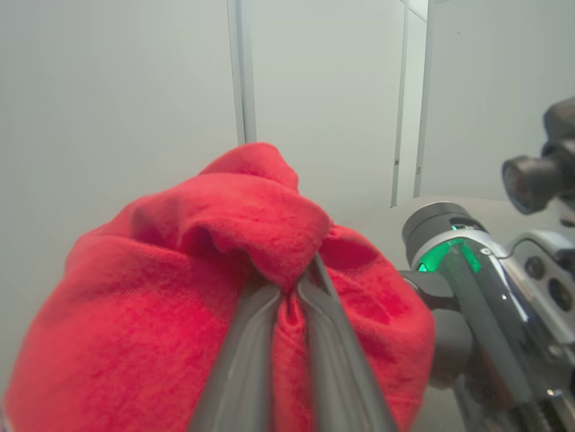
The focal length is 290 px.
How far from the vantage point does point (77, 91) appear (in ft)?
1.720

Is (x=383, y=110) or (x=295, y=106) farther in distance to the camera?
(x=383, y=110)

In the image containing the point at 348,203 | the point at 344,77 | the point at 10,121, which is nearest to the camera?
the point at 10,121

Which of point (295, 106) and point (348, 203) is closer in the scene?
point (295, 106)

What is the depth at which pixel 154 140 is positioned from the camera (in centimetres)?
65.5

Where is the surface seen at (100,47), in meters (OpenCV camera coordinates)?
(-0.356, -0.320, 0.535)

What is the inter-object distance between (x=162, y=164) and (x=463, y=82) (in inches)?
49.29

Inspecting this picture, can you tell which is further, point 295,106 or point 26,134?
point 295,106

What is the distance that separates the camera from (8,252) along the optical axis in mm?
500

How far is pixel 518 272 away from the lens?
0.118 metres

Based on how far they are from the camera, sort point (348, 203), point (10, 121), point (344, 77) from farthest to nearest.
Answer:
point (348, 203), point (344, 77), point (10, 121)

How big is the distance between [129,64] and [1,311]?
52.2cm

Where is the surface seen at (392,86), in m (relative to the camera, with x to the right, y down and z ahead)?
(0.510, -0.632, 1.396)

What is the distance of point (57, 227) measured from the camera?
0.550 metres

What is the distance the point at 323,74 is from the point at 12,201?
933 mm

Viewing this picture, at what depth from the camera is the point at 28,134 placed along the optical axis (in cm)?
48.6

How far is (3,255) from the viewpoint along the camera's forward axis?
0.496m

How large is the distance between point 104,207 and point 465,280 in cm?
66.8

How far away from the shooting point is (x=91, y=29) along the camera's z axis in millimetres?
518

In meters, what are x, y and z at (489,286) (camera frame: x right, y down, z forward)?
(0.082, 0.029, 0.117)

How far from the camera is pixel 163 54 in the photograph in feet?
2.061

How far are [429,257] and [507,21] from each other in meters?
1.447
